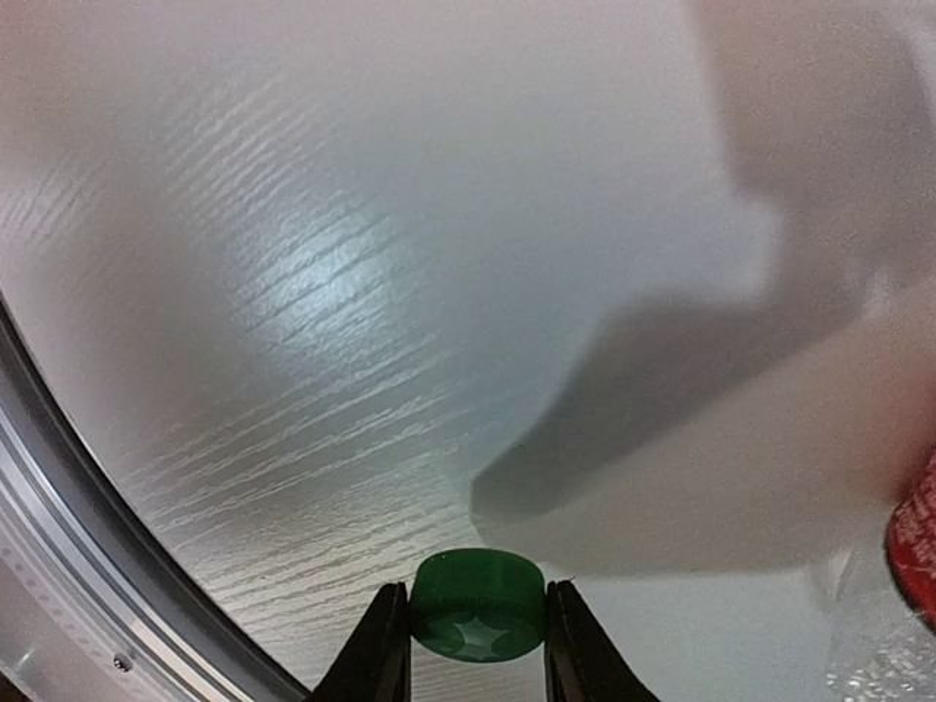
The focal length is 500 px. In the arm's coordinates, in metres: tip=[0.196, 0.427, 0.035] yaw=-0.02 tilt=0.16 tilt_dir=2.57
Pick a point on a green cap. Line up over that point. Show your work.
Green cap: pixel (478, 598)
Going straight down, the gripper lands at: (476, 606)
Error right in the image ≈ 0.002 m
Error up in the image ≈ 0.010 m
Image right, in the arm's axes = (cos(yaw), sin(yaw)) = (cos(-0.02), sin(-0.02)) = (1.000, -0.020)
Image up, in the arm's axes = (-sin(yaw), cos(yaw)) = (0.020, 1.000)
Move = error right * image right + error up * image up = 0.002 * (1.000, -0.020) + 0.010 * (0.020, 1.000) = (0.002, 0.010) m
Goal = tip + move = (0.196, 0.427) + (0.002, 0.010) = (0.198, 0.437) m
Distance to move = sqrt(0.002^2 + 0.010^2) = 0.010 m
Lined up already (within 0.02 m)? 0.010 < 0.02, so yes
